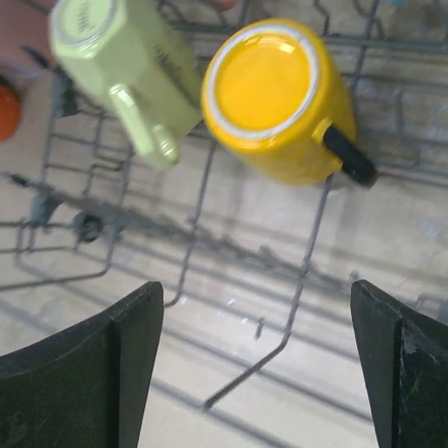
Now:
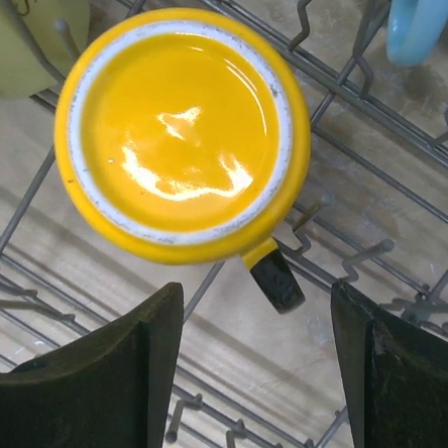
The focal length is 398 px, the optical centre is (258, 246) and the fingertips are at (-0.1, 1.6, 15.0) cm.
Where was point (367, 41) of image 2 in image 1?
[376, 4]
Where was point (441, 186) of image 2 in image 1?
out of view
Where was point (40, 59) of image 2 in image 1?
[191, 102]
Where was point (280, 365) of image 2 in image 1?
[406, 266]
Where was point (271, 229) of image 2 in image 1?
[323, 112]
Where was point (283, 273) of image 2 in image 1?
[354, 153]
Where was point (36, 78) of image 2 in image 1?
[191, 117]
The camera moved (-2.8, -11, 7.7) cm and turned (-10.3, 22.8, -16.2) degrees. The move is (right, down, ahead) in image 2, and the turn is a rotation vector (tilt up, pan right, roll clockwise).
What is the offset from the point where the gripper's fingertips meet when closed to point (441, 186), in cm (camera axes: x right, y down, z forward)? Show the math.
Same point in image 1: out of view, so can't triangulate
Depth ~ 24.3 cm
Right of the camera = (x - centre x) * depth / focal length = (441 - 258) * 24.3 / 398 = 11.2 cm
Down from the camera = (y - centre y) * depth / focal length = (186 - 246) * 24.3 / 398 = -3.7 cm
Offset = (right, down, depth) - fingertips = (11.2, -3.7, 24.3) - (-0.1, 1.6, 15.0) = (11.3, -5.3, 9.3) cm
Between the fingers? no
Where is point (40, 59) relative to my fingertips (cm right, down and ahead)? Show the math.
Same point in image 1: (191, 102)
Lens distortion: small
Corrected for the turn = (191, 102) rotated by (10.3, -22.8, 16.2) degrees = (61, -58)
Shift in y = -58 - 59 = -117 px
Pixels from centre = -58 - 246 = -304 px
Depth = (focal length * move down - pixels from centre * move ahead) / shift = (398 * (-11) - (-304) * 7.7) / (-117) = (-4378 - (-2340.8)) / (-117) = -2037.2 / (-117) = 17.4 cm
Right of the camera ~ -9.7 cm
Down from the camera ~ -8.3 cm
Offset = (right, down, depth) - fingertips = (-9.7, -8.3, 17.4) - (-0.1, 1.6, 15.0) = (-9.6, -9.9, 2.4) cm
Between the fingers? no
